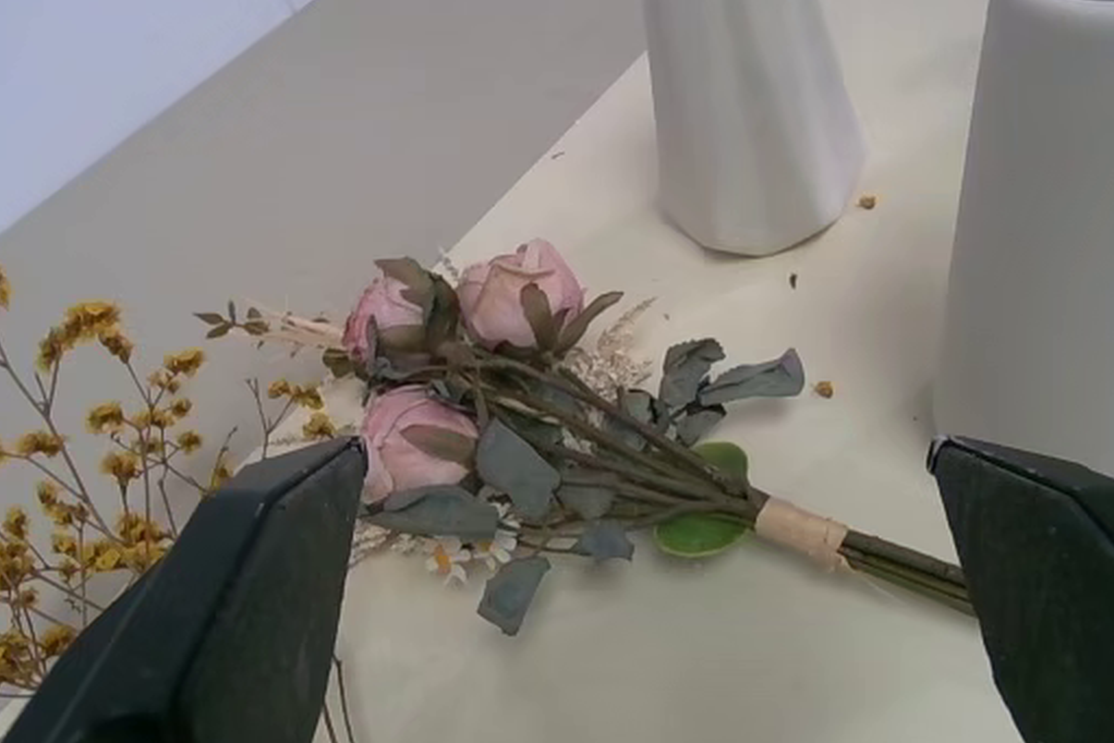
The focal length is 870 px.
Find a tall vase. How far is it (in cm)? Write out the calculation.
Pixel: (761, 149)
Edges: (650, 69), (833, 54)
Size in the image = √((833 − 650)² + (69 − 54)²) = 184 px
True size ≈ 6.7 cm
Depth = focal length × true size / size in the image = 870 × 6.7 / 184 = 31.7 cm
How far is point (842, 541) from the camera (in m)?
0.236
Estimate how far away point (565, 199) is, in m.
0.411
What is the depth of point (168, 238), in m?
0.513
